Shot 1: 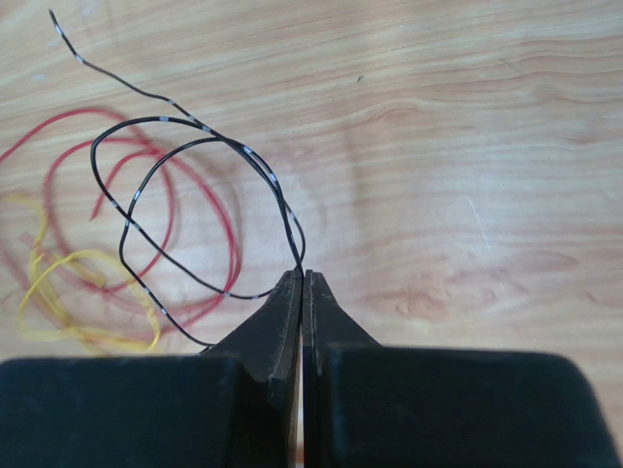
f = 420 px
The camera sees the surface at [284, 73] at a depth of 0.19 m.
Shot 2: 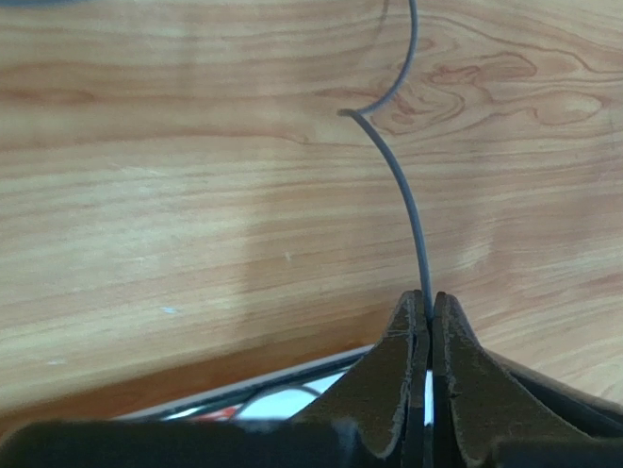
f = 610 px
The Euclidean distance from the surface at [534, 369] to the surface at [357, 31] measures 0.23 m.
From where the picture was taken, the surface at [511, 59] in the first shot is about 0.17 m away.
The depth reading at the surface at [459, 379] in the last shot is 0.09 m.
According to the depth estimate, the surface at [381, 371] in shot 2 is 0.09 m from the camera.
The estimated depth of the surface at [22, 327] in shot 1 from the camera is 0.26 m.
